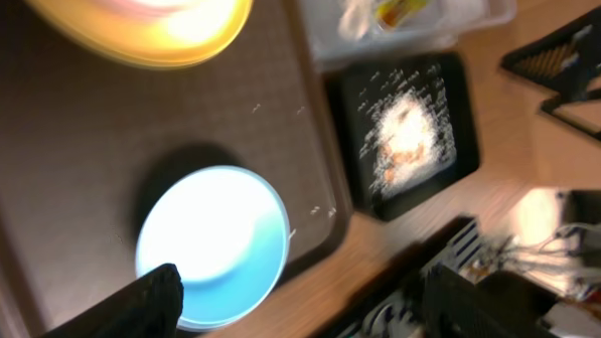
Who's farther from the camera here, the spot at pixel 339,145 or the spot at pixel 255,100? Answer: the spot at pixel 339,145
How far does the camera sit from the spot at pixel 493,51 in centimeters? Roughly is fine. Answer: 63 centimeters
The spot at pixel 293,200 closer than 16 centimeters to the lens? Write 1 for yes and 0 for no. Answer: 0
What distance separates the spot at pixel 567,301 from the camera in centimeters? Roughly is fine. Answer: 32 centimeters
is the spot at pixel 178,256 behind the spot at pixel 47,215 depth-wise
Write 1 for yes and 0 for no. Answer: 1
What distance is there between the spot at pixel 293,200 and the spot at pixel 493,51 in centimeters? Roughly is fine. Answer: 54 centimeters
